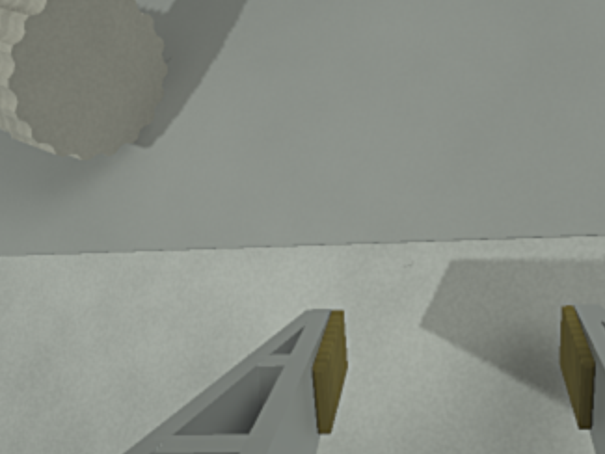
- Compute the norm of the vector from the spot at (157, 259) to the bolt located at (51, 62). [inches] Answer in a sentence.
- It's about 1.8 inches.
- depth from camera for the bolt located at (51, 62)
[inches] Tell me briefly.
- Somewhere near 6.0 inches.
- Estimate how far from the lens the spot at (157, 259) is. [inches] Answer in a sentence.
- I'd estimate 6.5 inches.
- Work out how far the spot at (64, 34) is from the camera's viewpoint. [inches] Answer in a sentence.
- I'd estimate 6.0 inches.
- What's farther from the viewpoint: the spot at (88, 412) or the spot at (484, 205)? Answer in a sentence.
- The spot at (88, 412) is the farther one.
